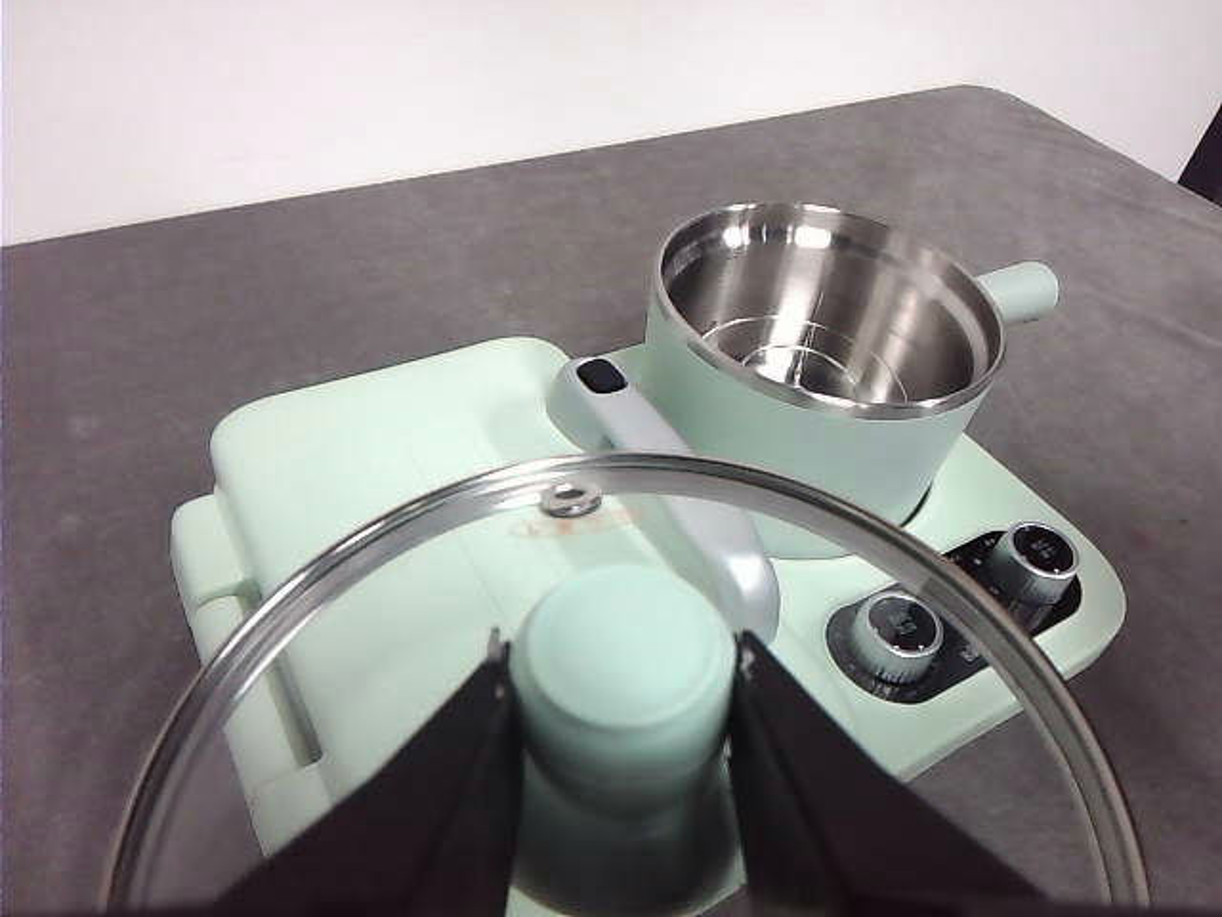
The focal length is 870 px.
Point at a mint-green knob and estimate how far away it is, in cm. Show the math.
Position in the image: (621, 660)
Edge pixels: (600, 807), (637, 567)
Span in the image = sqrt((637 - 600)^2 + (807 - 567)^2) = 243 px
Actual span ≈ 3.1 cm
Distance from the camera = focal length * actual span / span in the image = 870 * 3.1 / 243 = 11.1 cm
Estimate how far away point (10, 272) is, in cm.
55.8
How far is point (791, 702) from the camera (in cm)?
9.7
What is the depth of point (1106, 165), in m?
0.869
